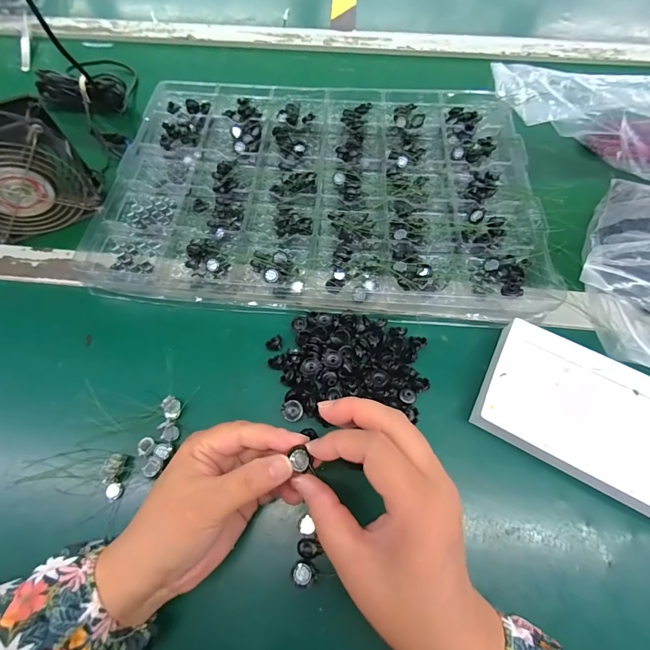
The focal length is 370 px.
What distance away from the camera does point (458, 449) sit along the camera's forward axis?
304mm

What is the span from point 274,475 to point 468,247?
0.282m

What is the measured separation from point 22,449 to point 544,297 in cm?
46.3

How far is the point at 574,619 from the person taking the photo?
0.263m

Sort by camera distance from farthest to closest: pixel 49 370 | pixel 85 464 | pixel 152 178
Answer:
pixel 152 178 > pixel 49 370 > pixel 85 464

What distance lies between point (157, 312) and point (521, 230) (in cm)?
37.3

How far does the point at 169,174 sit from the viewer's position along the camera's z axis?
41.5 cm

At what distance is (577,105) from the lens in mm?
502

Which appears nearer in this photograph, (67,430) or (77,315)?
(67,430)

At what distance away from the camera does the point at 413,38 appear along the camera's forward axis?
56.7 cm

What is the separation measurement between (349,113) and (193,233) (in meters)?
0.253

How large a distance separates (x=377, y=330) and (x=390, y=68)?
46.2cm

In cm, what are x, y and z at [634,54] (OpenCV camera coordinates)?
(45.6, -40.0, 54.7)

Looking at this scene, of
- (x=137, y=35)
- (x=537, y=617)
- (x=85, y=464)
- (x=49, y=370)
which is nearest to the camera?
(x=537, y=617)

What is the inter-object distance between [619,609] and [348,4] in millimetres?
842

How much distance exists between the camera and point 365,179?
1.365ft

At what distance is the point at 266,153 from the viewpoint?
0.411m

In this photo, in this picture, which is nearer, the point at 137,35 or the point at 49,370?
the point at 49,370

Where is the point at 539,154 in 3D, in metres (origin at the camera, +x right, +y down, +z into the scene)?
(0.285, -0.229, 0.492)

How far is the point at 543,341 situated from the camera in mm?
341

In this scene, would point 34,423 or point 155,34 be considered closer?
point 34,423

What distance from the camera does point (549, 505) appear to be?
0.292 meters

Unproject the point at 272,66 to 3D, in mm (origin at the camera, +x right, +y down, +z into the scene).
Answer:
(-84, -414, 569)
